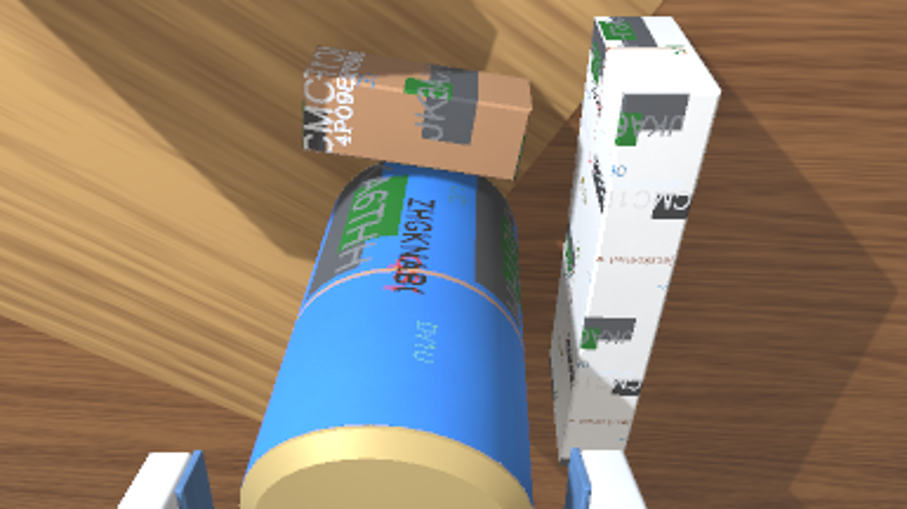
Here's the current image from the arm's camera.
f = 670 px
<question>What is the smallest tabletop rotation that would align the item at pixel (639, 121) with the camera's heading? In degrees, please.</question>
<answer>3 deg</answer>
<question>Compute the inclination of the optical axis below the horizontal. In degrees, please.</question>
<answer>55 deg</answer>
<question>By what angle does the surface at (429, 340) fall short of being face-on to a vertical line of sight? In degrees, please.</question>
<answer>90 deg</answer>
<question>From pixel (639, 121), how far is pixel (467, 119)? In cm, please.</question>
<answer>5.2 cm</answer>
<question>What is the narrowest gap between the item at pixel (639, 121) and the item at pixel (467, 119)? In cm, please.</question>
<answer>1.7 cm</answer>
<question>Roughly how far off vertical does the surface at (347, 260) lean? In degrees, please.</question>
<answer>0 deg</answer>
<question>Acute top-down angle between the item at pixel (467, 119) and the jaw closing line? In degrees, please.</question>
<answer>7 deg</answer>
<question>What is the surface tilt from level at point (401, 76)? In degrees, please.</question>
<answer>89 deg</answer>
